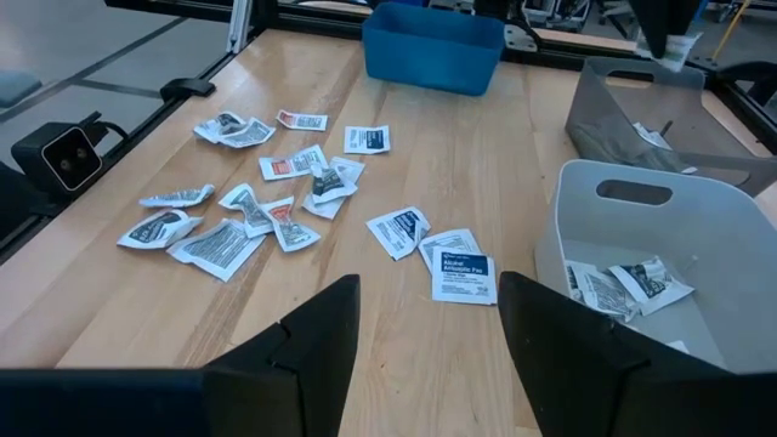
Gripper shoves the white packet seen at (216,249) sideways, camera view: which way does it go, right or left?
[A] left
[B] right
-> A
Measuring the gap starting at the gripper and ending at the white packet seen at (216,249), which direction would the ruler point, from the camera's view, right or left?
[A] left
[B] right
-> A
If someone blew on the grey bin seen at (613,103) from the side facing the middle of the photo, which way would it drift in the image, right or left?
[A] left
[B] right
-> B
